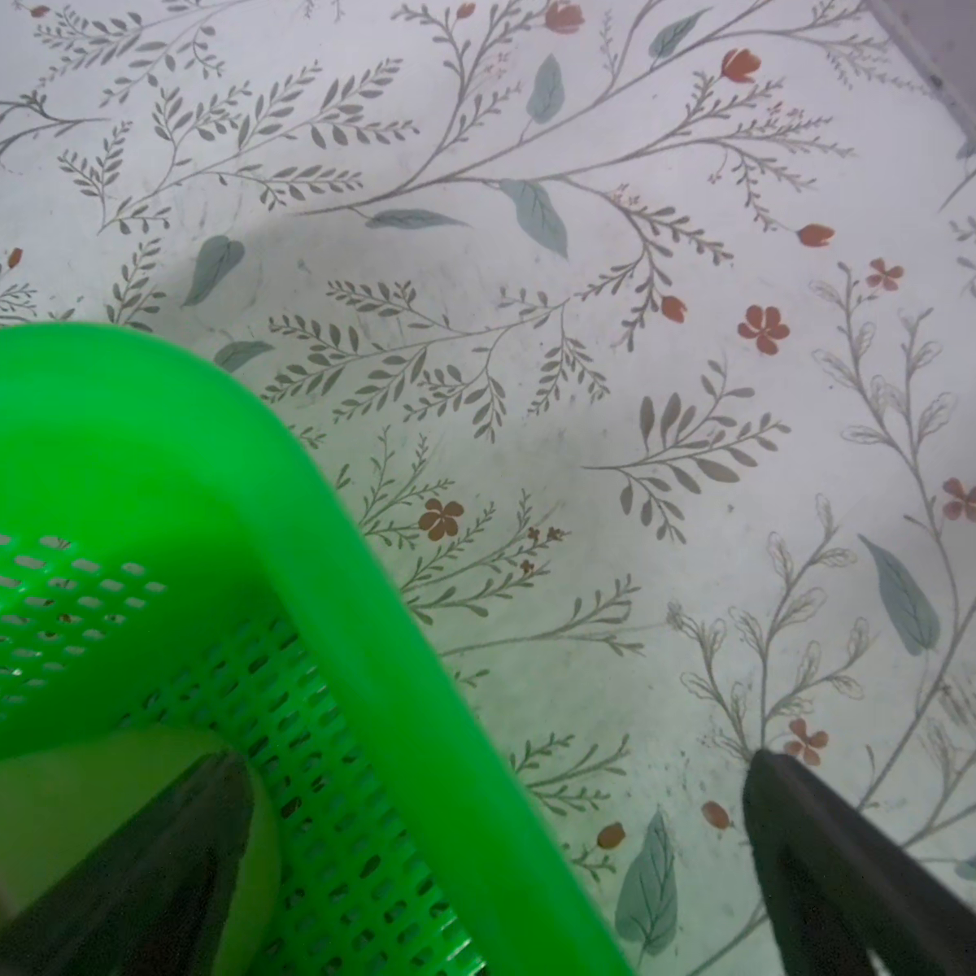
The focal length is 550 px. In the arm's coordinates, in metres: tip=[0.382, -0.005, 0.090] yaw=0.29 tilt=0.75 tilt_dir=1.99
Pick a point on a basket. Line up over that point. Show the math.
Basket: at (43, 546)
Spot straight below the gripper: (498, 789)
Error right in the image ≈ -0.108 m
Error up in the image ≈ 0.042 m
Image right, in the arm's axes = (cos(yaw), sin(yaw)) = (cos(0.29), sin(0.29)) = (0.958, 0.286)
Image up, in the arm's axes = (-sin(yaw), cos(yaw)) = (-0.286, 0.958)
Move = error right × image right + error up × image up = -0.108 × (0.958, 0.286) + 0.042 × (-0.286, 0.958) = (-0.115, 0.009) m
Target = tip + move = (0.382, -0.005) + (-0.115, 0.009) = (0.267, 0.004) m
Distance to move = √((-0.115)² + 0.009²) = 0.115 m
Already lined up (within 0.02 m)? 0.115 ≥ 0.02, so no
